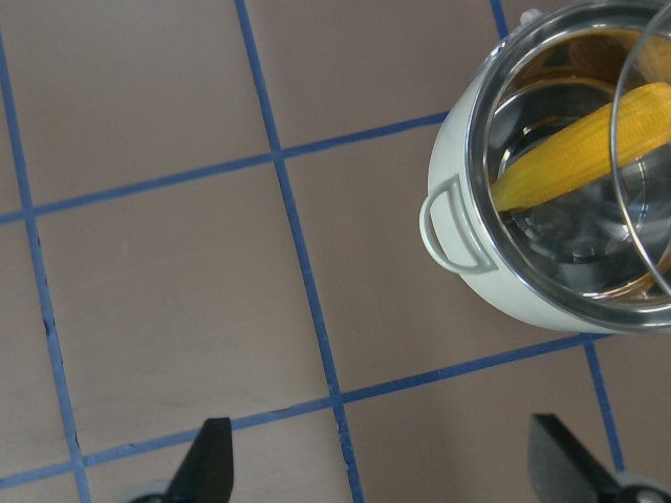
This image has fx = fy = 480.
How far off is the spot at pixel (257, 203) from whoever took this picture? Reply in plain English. The depth at the spot at pixel (257, 203) is 456 mm.
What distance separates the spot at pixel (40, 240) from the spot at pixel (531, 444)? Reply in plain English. The real-world distance between the spot at pixel (40, 240) and the spot at pixel (531, 444) is approximately 461 mm.
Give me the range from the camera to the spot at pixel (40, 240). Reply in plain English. Along the camera's viewing axis, the spot at pixel (40, 240) is 452 mm out.
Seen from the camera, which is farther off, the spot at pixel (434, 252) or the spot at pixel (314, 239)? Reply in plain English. For the spot at pixel (434, 252) versus the spot at pixel (314, 239), the deeper object is the spot at pixel (314, 239).
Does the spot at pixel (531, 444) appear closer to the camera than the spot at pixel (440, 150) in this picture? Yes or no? yes
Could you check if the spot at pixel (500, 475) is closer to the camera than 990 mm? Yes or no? yes
